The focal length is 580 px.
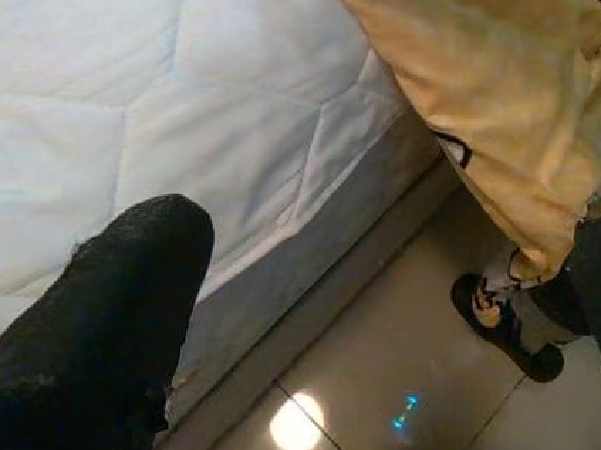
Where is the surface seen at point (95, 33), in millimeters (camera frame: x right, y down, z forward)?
(-112, -105, 322)

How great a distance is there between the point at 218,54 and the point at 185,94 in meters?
0.029

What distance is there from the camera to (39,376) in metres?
0.062

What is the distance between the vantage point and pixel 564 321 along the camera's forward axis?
561mm

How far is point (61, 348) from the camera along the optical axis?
6.5 centimetres

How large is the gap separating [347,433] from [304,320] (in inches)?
9.26

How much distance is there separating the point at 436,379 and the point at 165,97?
61.8cm

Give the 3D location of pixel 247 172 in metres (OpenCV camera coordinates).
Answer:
(-0.030, -0.030, 0.342)

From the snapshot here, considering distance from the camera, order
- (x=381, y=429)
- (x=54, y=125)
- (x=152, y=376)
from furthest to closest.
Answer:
(x=381, y=429)
(x=54, y=125)
(x=152, y=376)

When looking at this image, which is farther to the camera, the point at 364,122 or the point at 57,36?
the point at 364,122

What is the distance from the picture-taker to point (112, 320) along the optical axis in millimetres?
70

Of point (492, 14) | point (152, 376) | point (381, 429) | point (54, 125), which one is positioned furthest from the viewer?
point (381, 429)

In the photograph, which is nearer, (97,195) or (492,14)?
(97,195)

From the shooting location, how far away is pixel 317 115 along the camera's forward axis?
1.161 feet

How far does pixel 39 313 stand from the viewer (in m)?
0.071

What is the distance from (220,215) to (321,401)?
532 mm

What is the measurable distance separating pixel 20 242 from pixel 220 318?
164mm

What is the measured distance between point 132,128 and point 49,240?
0.234 feet

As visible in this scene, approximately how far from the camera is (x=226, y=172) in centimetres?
33.6

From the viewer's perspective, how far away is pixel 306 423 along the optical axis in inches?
31.58

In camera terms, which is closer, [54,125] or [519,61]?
[54,125]

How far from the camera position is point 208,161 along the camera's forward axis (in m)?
0.329

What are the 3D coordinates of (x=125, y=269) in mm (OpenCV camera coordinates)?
(-22, 6, 77)
